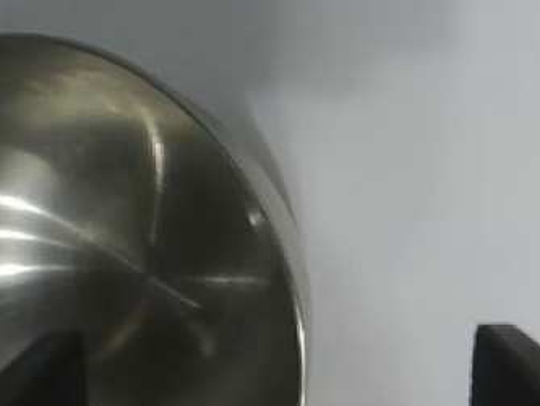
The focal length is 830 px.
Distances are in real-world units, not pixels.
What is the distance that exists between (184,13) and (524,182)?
15.4 centimetres

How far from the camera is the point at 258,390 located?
342mm

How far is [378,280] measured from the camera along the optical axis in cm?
33.4

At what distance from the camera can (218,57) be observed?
34.6 centimetres

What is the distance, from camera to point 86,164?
1.184 ft

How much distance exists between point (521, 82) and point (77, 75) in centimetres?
16.9

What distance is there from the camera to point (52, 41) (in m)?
0.28

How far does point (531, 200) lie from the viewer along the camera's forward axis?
0.32 m

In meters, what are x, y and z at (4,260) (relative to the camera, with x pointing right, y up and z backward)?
(-0.117, -0.025, -0.368)

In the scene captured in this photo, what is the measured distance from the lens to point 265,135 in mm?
343

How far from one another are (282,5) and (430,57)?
0.06 meters

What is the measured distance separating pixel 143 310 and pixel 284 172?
0.287 ft

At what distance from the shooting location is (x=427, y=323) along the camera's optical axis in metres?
0.33

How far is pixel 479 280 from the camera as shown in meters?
0.32

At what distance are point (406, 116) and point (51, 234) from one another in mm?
163

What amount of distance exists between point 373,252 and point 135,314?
0.11m

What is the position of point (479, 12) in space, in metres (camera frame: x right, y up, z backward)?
(0.079, 0.072, -0.315)

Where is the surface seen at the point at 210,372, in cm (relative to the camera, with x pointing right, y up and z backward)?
(-2.5, -7.1, -35.3)
